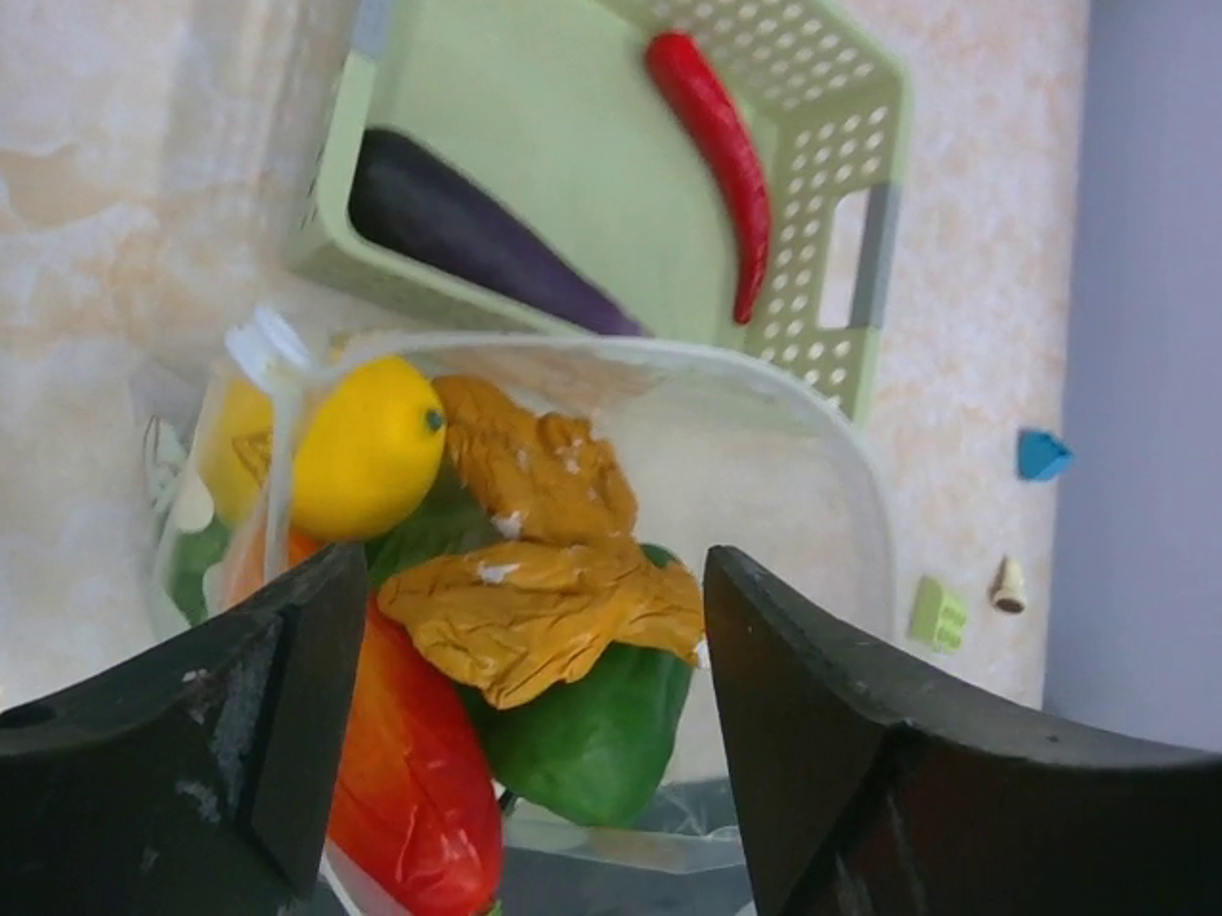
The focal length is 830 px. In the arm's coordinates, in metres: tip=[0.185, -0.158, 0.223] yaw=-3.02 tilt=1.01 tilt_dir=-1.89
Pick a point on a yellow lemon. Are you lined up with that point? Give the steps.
Yellow lemon: pixel (362, 446)
Where the gripper would land if it went straight down: (221, 510)
Gap right in the image ≈ 0.004 m
Gap up in the image ≈ 0.023 m
Image right, in the arm's axes = (cos(yaw), sin(yaw)) = (cos(-3.02), sin(-3.02)) = (-0.993, -0.121)
Image up, in the arm's axes = (-sin(yaw), cos(yaw)) = (0.121, -0.993)
Move = gap right * image right + gap up * image up = 0.004 * (-0.993, -0.121) + 0.023 * (0.121, -0.993) = (-0.001, -0.023) m
Target = tip + move = (0.185, -0.158) + (-0.001, -0.023) = (0.184, -0.181) m
Distance to move = sqrt((-0.001)^2 + (-0.023)^2) = 0.023 m
Lined up (within 0.02 m)? 0.023 >= 0.02, so no
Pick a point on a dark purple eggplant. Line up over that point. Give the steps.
Dark purple eggplant: pixel (479, 230)
Where the gripper would land if it went straight down: (221, 510)
Gap right in the image ≈ 0.087 m
Gap up in the image ≈ 0.113 m
Image right, in the arm's axes = (cos(yaw), sin(yaw)) = (cos(-3.02), sin(-3.02)) = (-0.993, -0.121)
Image up, in the arm's axes = (-sin(yaw), cos(yaw)) = (0.121, -0.993)
Move = gap right * image right + gap up * image up = 0.087 * (-0.993, -0.121) + 0.113 * (0.121, -0.993) = (-0.073, -0.123) m
Target = tip + move = (0.185, -0.158) + (-0.073, -0.123) = (0.112, -0.281) m
Distance to move = sqrt((-0.073)^2 + (-0.123)^2) = 0.143 m
Lined up before the move (within 0.02 m)? 0.143 >= 0.02, so no
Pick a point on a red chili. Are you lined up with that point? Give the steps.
Red chili: pixel (718, 155)
Where the gripper would land if it went straight down: (221, 510)
Gap right in the image ≈ 0.256 m
Gap up in the image ≈ 0.188 m
Image right, in the arm's axes = (cos(yaw), sin(yaw)) = (cos(-3.02), sin(-3.02)) = (-0.993, -0.121)
Image up, in the arm's axes = (-sin(yaw), cos(yaw)) = (0.121, -0.993)
Move = gap right * image right + gap up * image up = 0.256 * (-0.993, -0.121) + 0.188 * (0.121, -0.993) = (-0.231, -0.218) m
Target = tip + move = (0.185, -0.158) + (-0.231, -0.218) = (-0.046, -0.376) m
Distance to move = sqrt((-0.231)^2 + (-0.218)^2) = 0.318 m
Lined up (within 0.02 m)? 0.318 >= 0.02, so no
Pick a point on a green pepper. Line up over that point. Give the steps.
Green pepper: pixel (593, 735)
Where the gripper would land if it went straight down: (221, 510)
Gap right in the image ≈ 0.050 m
Gap up in the image ≈ -0.051 m
Image right, in the arm's axes = (cos(yaw), sin(yaw)) = (cos(-3.02), sin(-3.02)) = (-0.993, -0.121)
Image up, in the arm's axes = (-sin(yaw), cos(yaw)) = (0.121, -0.993)
Move = gap right * image right + gap up * image up = 0.050 * (-0.993, -0.121) + (-0.051) * (0.121, -0.993) = (-0.056, 0.045) m
Target = tip + move = (0.185, -0.158) + (-0.056, 0.045) = (0.129, -0.113) m
Distance to move = sqrt((-0.056)^2 + 0.045^2) = 0.072 m
Lined up before the move (within 0.02 m)? 0.072 >= 0.02, so no
